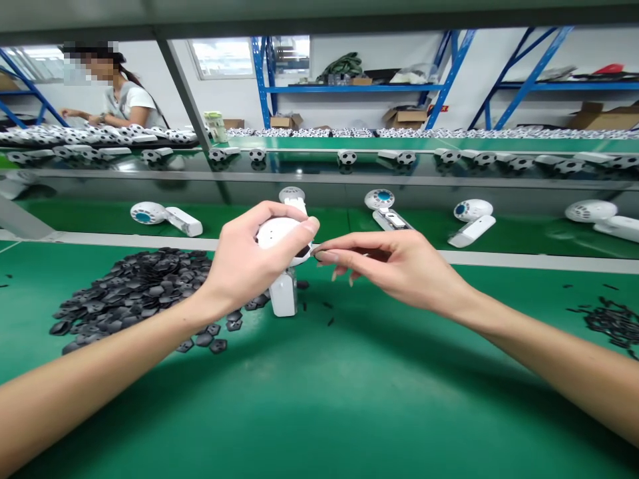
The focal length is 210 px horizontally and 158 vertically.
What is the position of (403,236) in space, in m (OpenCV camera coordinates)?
(0.067, -0.003, 0.172)

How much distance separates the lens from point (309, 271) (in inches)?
13.13

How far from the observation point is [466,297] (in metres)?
0.16

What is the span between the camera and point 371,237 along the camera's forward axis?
18.2cm

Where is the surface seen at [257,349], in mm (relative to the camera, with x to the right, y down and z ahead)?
(-74, 172, 244)

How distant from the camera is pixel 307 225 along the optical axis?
0.17 meters

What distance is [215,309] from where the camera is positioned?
0.16m

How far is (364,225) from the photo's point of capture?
1.772 ft

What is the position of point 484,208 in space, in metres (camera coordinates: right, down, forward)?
(0.341, -0.086, 0.457)

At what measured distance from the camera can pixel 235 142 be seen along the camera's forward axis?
12.590ft

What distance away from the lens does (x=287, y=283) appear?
0.22m

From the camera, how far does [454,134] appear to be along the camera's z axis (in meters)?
2.13
